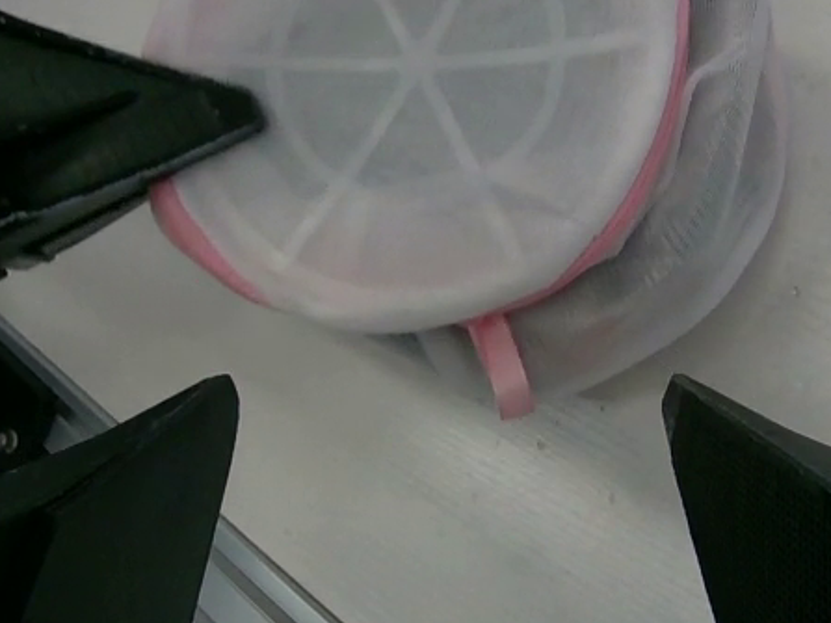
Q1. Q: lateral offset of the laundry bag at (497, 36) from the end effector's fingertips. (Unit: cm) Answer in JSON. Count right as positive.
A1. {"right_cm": 1.4}

